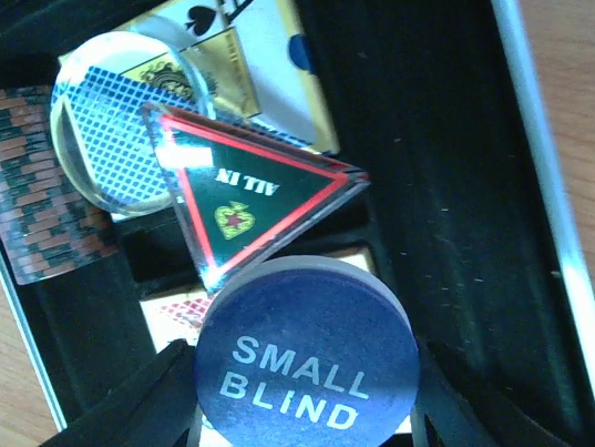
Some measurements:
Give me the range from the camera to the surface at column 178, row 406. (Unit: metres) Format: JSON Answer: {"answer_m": 0.076}
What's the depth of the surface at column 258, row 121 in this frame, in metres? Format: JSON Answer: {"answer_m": 0.139}
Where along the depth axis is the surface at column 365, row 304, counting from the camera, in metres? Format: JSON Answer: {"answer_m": 0.086}
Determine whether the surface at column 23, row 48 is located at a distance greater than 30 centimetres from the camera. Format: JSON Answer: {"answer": false}
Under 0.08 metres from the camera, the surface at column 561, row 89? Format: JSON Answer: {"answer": false}
